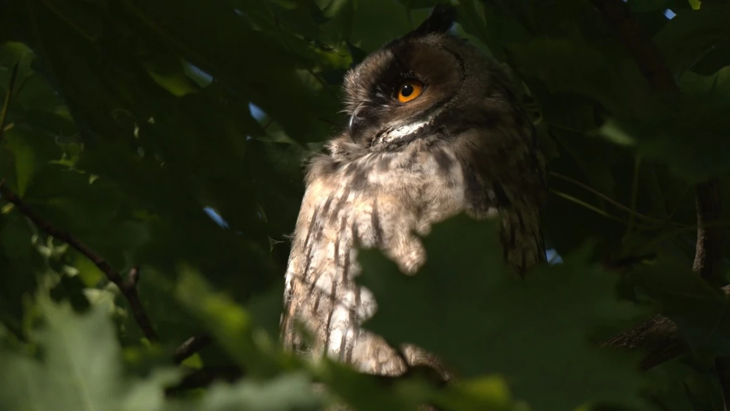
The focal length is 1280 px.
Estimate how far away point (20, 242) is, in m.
0.88
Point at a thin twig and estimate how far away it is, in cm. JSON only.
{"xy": [609, 199], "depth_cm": 84.6}
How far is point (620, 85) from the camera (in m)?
0.70
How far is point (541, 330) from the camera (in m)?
0.57
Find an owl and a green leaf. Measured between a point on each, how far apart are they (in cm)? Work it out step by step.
Owl: pixel (409, 185), depth: about 90.7 cm
Green leaf: pixel (505, 312), depth: about 56.9 cm
Gap across the image: about 6.9 cm
Depth gap = 90.7 - 56.9 = 33.8 cm
Straight-line distance = sqrt(gap across the image^2 + depth gap^2) = sqrt(6.9^2 + 33.8^2) = 34.5 cm
